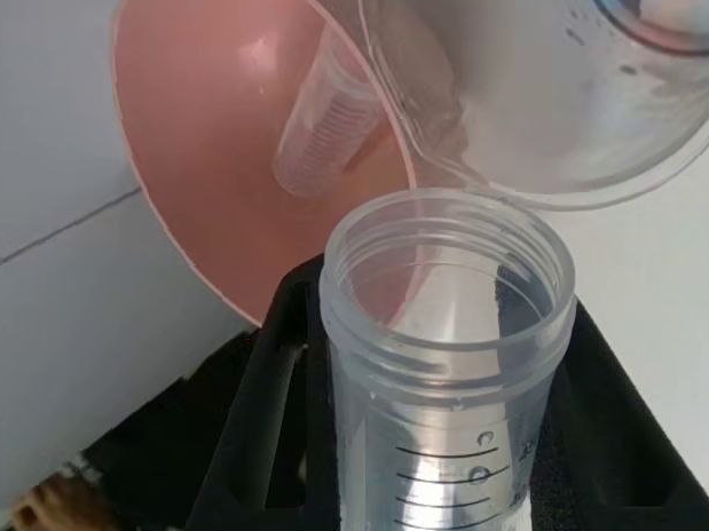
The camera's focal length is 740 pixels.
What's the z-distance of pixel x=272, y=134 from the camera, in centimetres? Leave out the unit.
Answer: 32.8
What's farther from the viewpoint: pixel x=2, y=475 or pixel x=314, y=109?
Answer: pixel x=2, y=475
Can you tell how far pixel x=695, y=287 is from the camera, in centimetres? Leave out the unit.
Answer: 26.2
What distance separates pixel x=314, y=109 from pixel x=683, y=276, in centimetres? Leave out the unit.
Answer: 14.5
